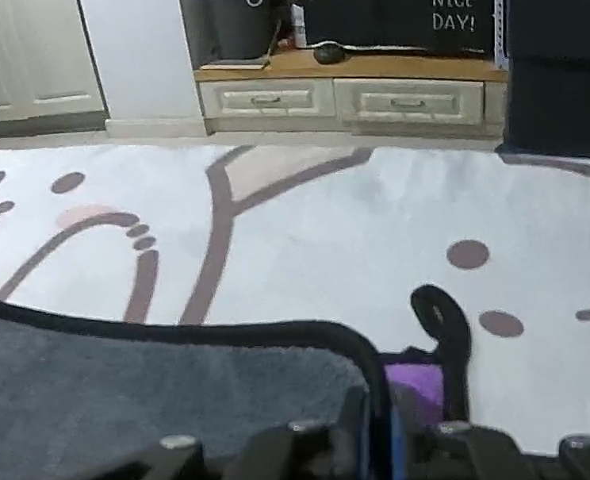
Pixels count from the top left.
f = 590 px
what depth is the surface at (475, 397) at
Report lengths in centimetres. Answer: Maybe 19.8 centimetres.
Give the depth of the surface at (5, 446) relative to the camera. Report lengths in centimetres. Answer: Depth: 18.6 centimetres.
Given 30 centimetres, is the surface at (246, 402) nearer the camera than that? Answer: yes
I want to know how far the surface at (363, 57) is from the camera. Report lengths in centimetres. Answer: 189.3 centimetres from the camera.
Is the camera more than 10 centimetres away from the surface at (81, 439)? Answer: yes
